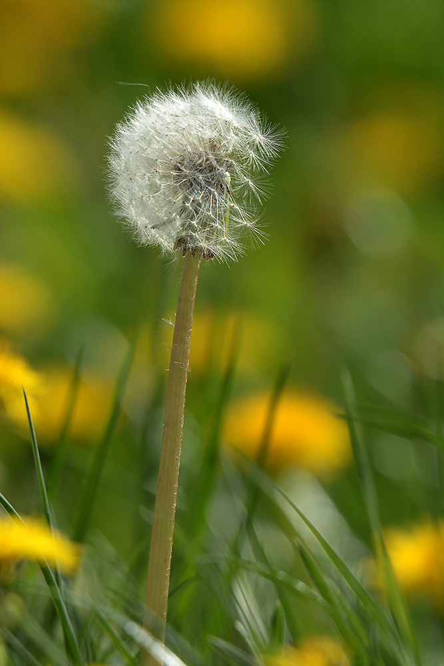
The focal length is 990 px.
Estimate depth: the grass blade at 101,455. Reply in plain English. Measured from the camera, the grass blade at 101,455 is 27.6 centimetres away.
Range to the dandelion seed at 192,170? Reply in plain English. The dandelion seed at 192,170 lies at roughly 21.8 centimetres from the camera.
Checking: how far is the grass blade at 101,455 from the dandelion seed at 192,170? Reply in plain English. The Euclidean distance from the grass blade at 101,455 to the dandelion seed at 192,170 measures 9.5 centimetres.
Using depth, how far is the point at 133,182 from the point at 165,212? Reply in plain English. The direct distance between the point at 133,182 and the point at 165,212 works out to 1.3 centimetres.
distance from camera to the point at 133,182? Reply in plain English. By my estimate, the point at 133,182 is 22.8 centimetres from the camera.
What is the distance between the camera and the point at 42,541? Reply in plain English. The z-distance from the camera to the point at 42,541 is 23.9 centimetres.
depth of the point at 180,162
Reply in plain English. The distance between the lens and the point at 180,162 is 21.9 centimetres.
Find the distance between the point at 165,212 and the camera. Reply in plain English. The depth at the point at 165,212 is 22.2 centimetres.
